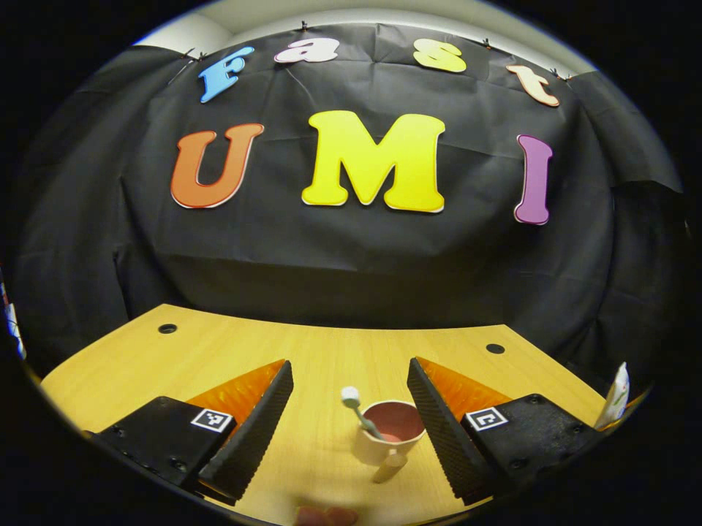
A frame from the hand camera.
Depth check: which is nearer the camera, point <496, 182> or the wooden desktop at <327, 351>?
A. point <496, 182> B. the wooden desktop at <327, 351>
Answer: B. the wooden desktop at <327, 351>
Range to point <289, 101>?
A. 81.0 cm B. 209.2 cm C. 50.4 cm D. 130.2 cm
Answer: C. 50.4 cm
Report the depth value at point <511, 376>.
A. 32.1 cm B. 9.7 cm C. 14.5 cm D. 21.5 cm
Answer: A. 32.1 cm
